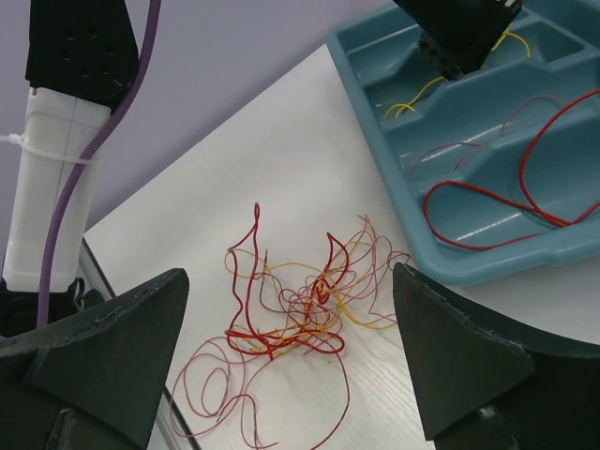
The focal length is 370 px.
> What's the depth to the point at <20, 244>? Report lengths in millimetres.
319 mm.
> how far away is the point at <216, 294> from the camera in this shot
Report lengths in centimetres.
44.3 cm.
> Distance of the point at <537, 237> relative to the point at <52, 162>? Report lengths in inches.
14.6 in.
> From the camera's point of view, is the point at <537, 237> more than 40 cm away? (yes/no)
No.
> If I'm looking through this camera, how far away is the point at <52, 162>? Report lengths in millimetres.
295 mm.
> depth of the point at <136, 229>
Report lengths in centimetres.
59.3 cm.
